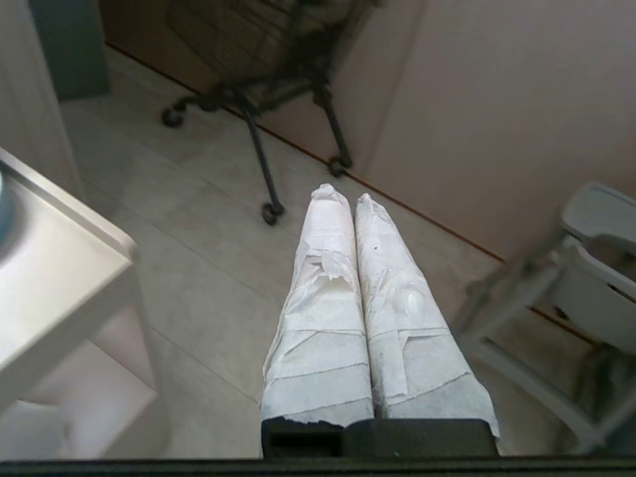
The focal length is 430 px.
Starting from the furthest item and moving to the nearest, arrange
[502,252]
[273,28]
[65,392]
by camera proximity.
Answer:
[502,252], [273,28], [65,392]

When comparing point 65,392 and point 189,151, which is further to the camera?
point 189,151

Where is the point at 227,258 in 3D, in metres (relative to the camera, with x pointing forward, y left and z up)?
(1.684, 0.356, -0.078)

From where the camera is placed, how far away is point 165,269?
5.179 ft

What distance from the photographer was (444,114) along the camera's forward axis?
67.07 inches

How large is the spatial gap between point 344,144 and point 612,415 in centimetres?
140.6

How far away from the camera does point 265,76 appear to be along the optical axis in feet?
4.828

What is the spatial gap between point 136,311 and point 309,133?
1545mm

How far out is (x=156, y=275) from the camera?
155.5cm

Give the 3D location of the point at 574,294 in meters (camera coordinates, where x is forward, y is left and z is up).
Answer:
(1.135, -0.679, -0.148)

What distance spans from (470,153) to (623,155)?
0.520 m

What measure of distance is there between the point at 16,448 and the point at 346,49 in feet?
5.208

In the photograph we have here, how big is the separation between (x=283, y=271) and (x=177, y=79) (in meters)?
1.280

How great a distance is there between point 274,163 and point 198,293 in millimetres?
792

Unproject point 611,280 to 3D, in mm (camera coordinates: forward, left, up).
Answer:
(1031, -707, -101)

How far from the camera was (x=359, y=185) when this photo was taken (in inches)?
83.45

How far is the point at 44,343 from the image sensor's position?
1.593 feet

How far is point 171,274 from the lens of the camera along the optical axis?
1.574 metres

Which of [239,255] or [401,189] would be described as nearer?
[239,255]

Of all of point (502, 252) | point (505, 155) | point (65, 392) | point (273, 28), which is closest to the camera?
point (65, 392)

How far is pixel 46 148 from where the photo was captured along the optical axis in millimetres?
1169

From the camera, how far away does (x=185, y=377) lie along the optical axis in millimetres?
1362
